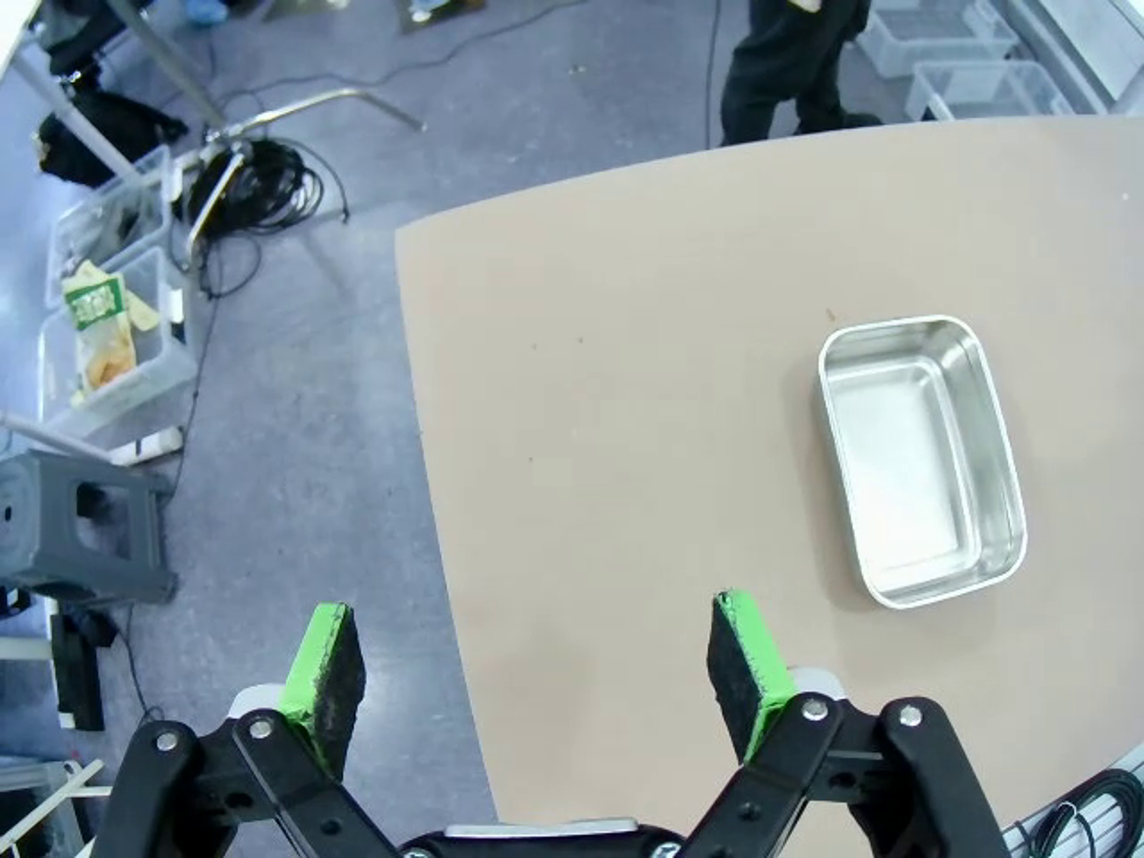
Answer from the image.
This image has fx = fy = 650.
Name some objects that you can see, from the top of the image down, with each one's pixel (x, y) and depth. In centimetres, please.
- clear plastic bin: [900, 34]; 150.8 cm
- clear plastic bin: [941, 92]; 146.3 cm
- black bag: [134, 127]; 165.9 cm
- black cable coil: [274, 190]; 163.3 cm
- clear plastic bin: [117, 222]; 163.1 cm
- green food package: [95, 299]; 150.0 cm
- clear plastic bin: [168, 354]; 150.2 cm
- silver metal tray: [916, 424]; 42.9 cm
- white power strip: [168, 440]; 155.5 cm
- gray plastic stool: [74, 529]; 119.5 cm

